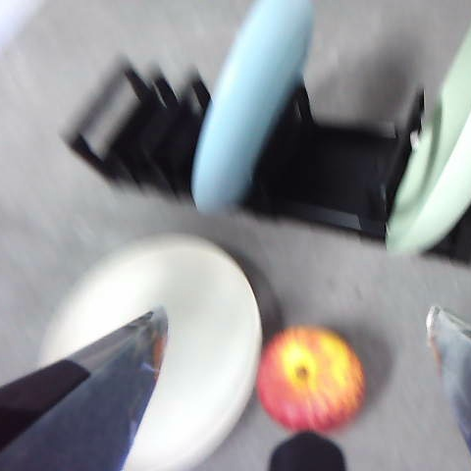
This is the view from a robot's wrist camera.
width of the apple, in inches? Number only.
2.8
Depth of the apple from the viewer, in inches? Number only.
11.2
